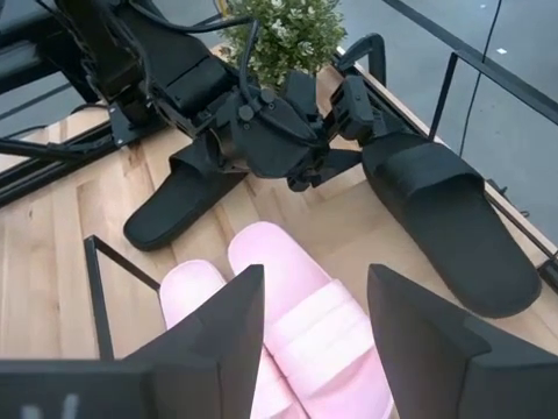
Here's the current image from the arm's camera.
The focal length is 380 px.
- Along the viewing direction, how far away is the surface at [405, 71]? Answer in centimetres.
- 207.8 centimetres.
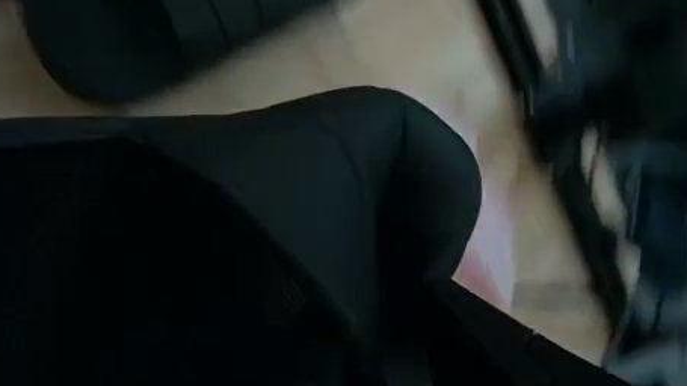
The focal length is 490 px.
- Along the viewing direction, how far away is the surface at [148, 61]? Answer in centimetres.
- 26.5 centimetres.
